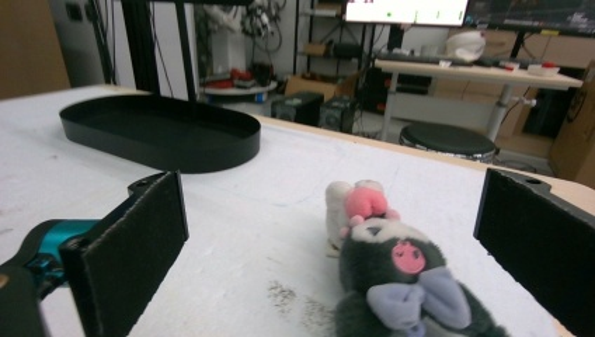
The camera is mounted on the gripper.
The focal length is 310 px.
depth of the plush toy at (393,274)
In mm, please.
158 mm
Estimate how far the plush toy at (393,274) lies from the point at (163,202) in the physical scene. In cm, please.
12.4 cm
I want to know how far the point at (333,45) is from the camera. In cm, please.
298.6 cm
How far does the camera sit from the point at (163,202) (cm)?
8.0 cm
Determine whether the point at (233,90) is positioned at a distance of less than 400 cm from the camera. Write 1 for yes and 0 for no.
1
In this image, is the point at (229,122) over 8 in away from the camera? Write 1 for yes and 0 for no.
1
